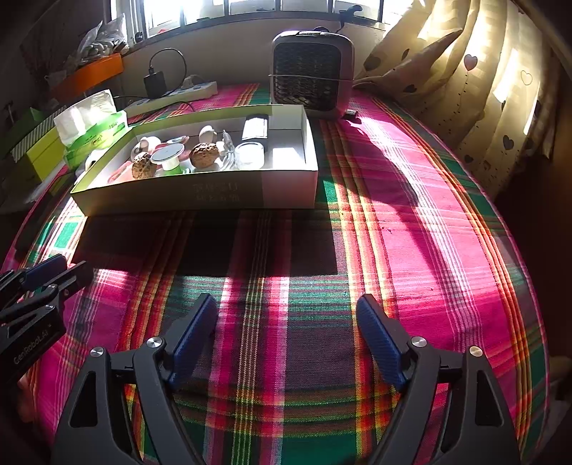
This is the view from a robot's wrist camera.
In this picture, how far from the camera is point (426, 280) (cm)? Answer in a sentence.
Measured from the camera, point (426, 280) is 12.8cm away.

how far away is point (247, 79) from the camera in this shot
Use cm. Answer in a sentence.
Point (247, 79) has a depth from the camera of 49.5cm.

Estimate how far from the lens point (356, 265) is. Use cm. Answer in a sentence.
In camera coordinates, point (356, 265) has a depth of 13.7cm.

